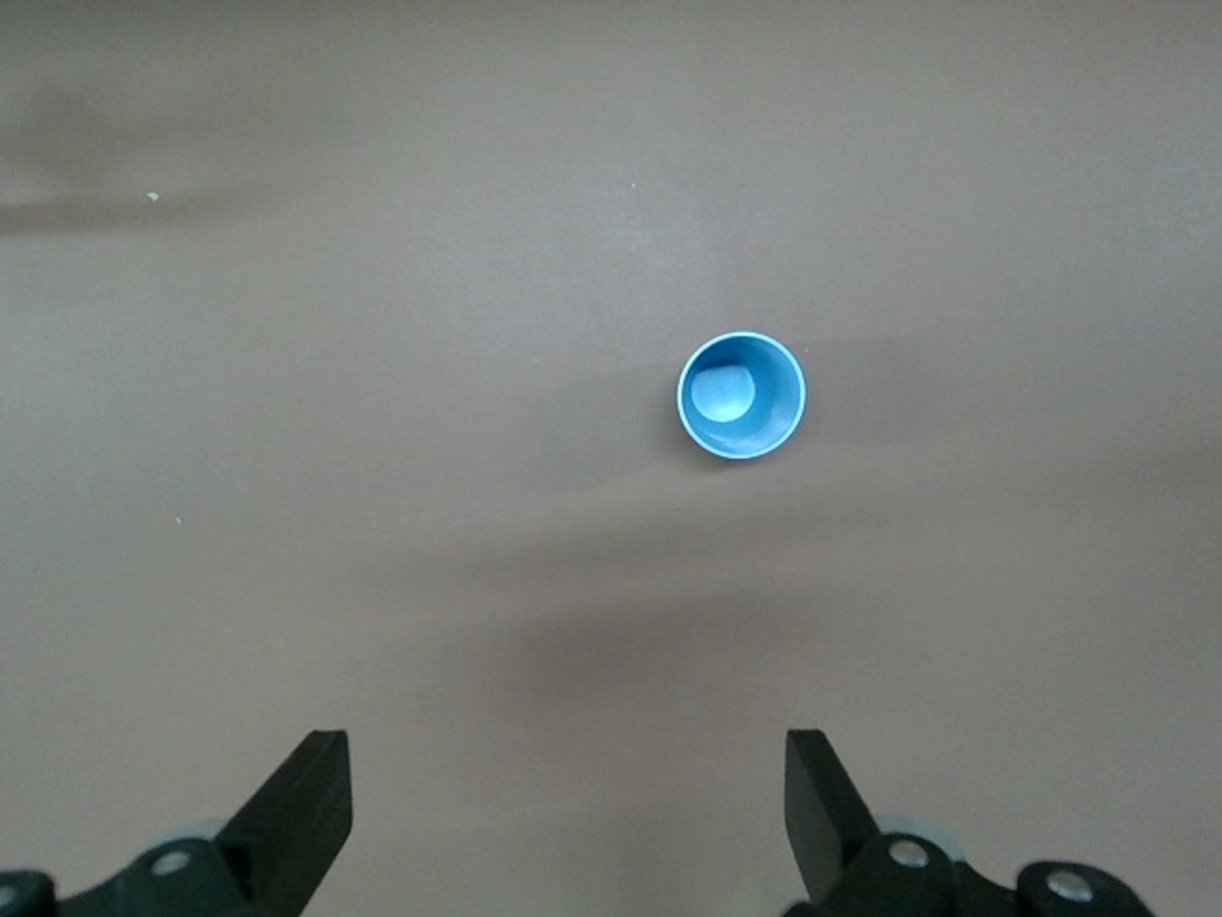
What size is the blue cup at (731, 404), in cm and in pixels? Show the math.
Real size ~ 9.0 cm
Opposite edges: (696, 440), (786, 350)
Size in the image = sqrt((786 - 696)**2 + (440 - 350)**2) = 127 px
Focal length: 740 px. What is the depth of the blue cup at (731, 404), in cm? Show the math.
Depth = focal length * real size / size in the image = 740 * 9.0 / 127 = 52.4 cm
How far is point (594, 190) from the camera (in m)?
0.549
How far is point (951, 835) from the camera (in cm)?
61.3
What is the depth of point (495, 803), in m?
0.619
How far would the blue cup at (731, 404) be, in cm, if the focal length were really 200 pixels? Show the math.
Depth = focal length * real size / size in the image = 200 * 9.0 / 127 = 14.2 cm
